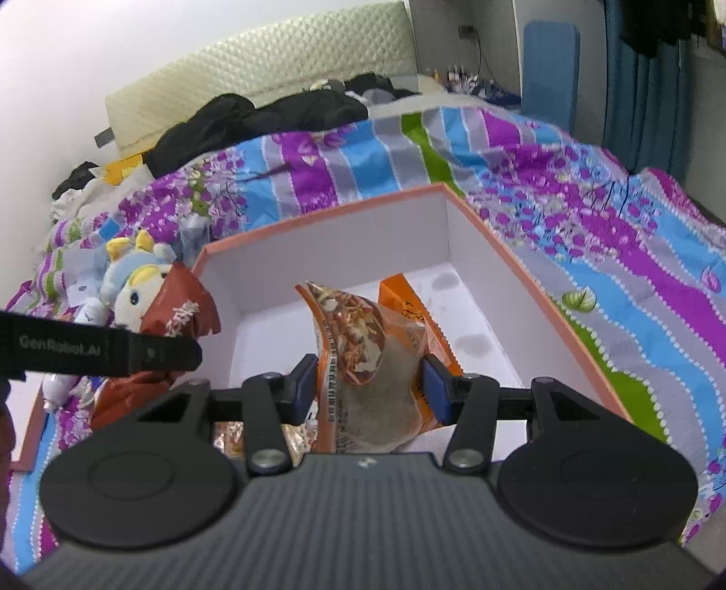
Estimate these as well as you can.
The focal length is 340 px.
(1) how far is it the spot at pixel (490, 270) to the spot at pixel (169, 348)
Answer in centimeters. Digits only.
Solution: 27.3
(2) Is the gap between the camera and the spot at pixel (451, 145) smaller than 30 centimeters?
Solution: no
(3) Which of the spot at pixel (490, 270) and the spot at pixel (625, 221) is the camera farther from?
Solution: spot at pixel (625, 221)
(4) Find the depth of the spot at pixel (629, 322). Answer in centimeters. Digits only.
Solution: 29.6
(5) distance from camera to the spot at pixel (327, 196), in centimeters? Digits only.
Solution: 63.6
